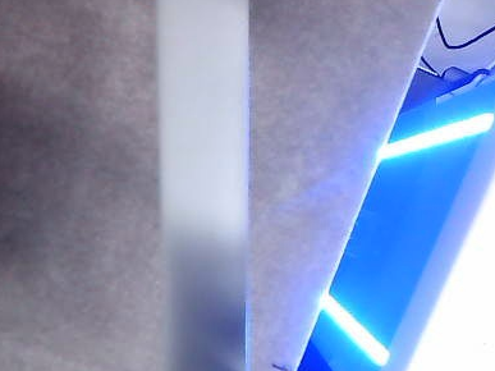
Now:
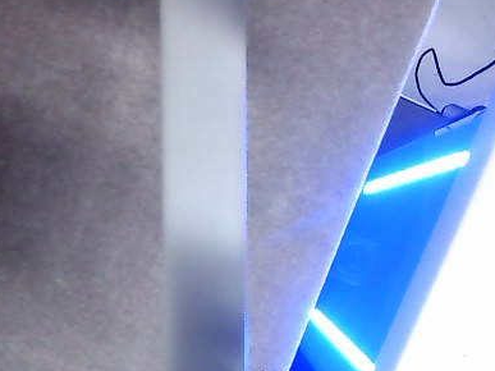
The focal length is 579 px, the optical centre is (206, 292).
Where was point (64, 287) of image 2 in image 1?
[59, 280]
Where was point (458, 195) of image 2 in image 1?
[477, 172]
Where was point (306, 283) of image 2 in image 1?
[318, 271]
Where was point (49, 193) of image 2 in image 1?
[39, 180]
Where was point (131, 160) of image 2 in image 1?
[127, 142]
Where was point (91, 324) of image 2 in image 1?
[89, 319]
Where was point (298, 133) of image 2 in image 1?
[308, 109]
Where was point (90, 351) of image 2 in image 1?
[88, 347]
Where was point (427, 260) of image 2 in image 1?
[444, 242]
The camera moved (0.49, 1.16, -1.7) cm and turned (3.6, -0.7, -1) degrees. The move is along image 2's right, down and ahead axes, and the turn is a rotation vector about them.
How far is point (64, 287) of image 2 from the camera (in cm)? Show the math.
Same point in image 1: (59, 280)
Lens distortion: small
With the camera's turn undone = (59, 280) rotated by (-3.6, 0.7, 1) degrees = (66, 314)
Parallax in y = 314 − 287 = 27 px
Pixels from centre = 314 − 292 = 22 px
Depth = (focal length × move down − pixels from centre × move ahead) ÷ parallax = (579 × 1.16 − 22 × (-1.7)) ÷ 27 = (671.64 − (-37.4)) ÷ 27 = 709.04 ÷ 27 = 26.3 cm
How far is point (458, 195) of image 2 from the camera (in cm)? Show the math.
Same point in image 1: (477, 172)
Lens distortion: small
With the camera's turn undone = (477, 172) rotated by (-3.6, 0.7, 1) degrees = (484, 214)
Parallax in x = 484 − 458 = 26 px
Pixels from centre = 484 − 206 = 278 px
Depth = (focal length × move right − pixels from centre × move ahead) ÷ parallax = (579 × 0.49 − 278 × (-1.7)) ÷ 26 = (283.71 − (-472.6)) ÷ 26 = 756.31 ÷ 26 = 29.1 cm
